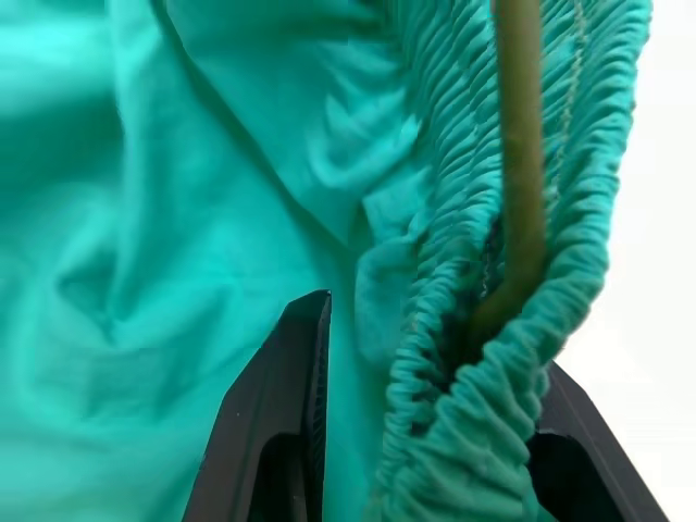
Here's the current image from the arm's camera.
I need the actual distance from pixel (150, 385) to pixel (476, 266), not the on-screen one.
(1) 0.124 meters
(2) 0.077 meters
2
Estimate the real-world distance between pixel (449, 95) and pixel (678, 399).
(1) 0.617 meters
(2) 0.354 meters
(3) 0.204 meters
3
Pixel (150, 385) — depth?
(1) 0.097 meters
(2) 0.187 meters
1
